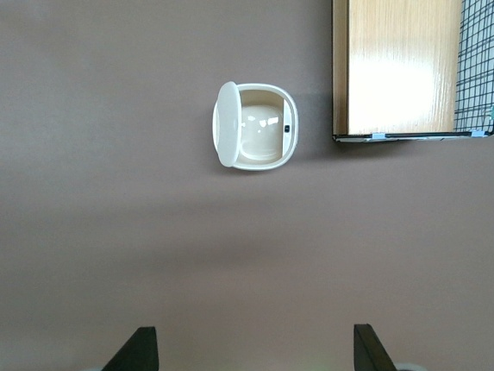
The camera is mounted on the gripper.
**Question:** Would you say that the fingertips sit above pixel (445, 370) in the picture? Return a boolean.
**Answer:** true

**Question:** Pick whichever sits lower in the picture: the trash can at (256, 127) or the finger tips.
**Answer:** the finger tips

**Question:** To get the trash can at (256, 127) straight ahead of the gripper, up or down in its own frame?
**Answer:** up

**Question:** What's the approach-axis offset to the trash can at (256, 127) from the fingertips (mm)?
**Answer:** 375mm

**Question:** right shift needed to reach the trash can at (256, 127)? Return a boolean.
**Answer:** false

